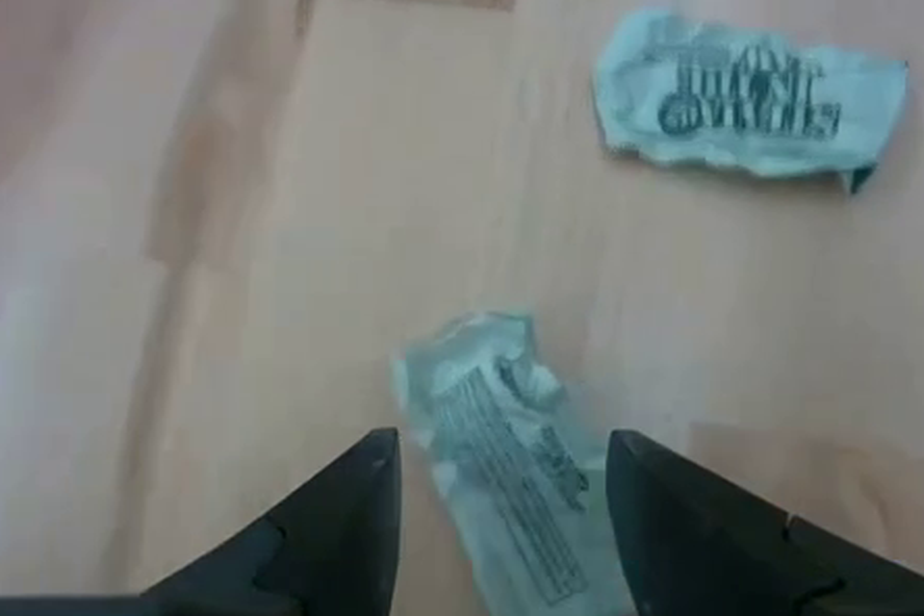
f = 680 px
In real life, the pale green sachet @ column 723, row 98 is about 5.5 cm long.
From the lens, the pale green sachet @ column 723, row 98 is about 12.5 cm away.
